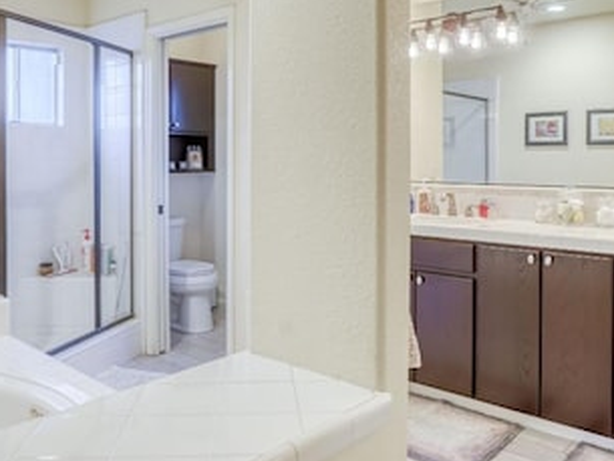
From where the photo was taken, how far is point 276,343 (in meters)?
1.14

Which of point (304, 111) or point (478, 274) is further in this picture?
point (478, 274)

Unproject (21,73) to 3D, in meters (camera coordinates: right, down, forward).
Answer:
(-1.79, -0.98, 3.49)

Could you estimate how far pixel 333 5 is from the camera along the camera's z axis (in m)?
0.99

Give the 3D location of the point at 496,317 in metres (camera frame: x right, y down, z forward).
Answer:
(0.88, 0.39, 2.87)

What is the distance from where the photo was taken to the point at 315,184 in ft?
3.46

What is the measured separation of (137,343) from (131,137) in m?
1.35

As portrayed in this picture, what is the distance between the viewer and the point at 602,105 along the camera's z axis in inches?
119

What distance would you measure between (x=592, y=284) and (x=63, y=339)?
2.88m

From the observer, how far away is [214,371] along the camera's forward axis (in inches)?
43.3

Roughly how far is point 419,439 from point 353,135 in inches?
81.0

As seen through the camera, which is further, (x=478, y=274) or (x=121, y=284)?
(x=121, y=284)

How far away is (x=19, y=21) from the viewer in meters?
3.16

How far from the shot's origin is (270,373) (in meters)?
1.09

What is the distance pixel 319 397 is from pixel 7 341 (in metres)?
2.10

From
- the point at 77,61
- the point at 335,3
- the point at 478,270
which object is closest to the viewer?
the point at 335,3

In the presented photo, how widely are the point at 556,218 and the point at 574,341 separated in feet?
2.28

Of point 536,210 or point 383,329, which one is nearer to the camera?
point 383,329

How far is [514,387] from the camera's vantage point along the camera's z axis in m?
2.85

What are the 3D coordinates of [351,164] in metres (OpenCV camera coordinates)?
(0.07, -0.12, 1.00)

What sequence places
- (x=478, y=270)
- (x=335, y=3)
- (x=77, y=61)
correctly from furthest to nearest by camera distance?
(x=77, y=61), (x=478, y=270), (x=335, y=3)

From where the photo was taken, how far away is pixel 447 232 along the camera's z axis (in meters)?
2.97

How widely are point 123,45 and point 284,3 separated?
123 inches
